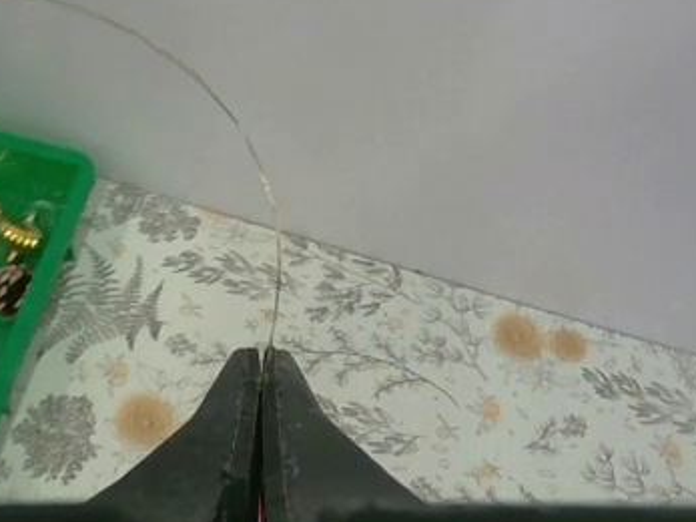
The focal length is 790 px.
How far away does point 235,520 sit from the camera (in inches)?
2.75

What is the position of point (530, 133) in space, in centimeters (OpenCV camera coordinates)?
(10.6, -7.5, 47.6)

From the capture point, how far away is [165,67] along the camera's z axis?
49.2 cm

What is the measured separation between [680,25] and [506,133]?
11.5 cm

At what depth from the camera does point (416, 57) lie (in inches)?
17.48

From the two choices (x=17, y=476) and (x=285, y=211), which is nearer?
(x=17, y=476)

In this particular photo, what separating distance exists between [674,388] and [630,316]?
0.068 metres

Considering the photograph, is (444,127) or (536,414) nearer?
(444,127)

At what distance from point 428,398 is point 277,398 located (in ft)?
1.593

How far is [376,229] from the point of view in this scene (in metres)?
0.600

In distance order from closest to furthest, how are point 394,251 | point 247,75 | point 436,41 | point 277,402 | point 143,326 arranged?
point 277,402
point 436,41
point 247,75
point 143,326
point 394,251

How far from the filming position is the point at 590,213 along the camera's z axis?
1.738 feet

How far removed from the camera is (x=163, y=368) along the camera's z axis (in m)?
0.557

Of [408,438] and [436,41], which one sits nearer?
[436,41]

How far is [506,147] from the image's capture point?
0.491 metres

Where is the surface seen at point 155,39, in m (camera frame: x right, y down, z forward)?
(-0.118, -0.135, 0.472)

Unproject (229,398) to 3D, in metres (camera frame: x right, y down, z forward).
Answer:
(-0.017, 0.020, 0.113)

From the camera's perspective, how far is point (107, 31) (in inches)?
18.70

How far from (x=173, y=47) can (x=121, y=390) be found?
239 mm

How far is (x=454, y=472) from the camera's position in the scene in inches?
22.18

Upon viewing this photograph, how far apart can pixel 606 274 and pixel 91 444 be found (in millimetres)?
382

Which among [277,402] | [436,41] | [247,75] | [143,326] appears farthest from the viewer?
[143,326]

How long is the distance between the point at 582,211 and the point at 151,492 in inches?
19.12
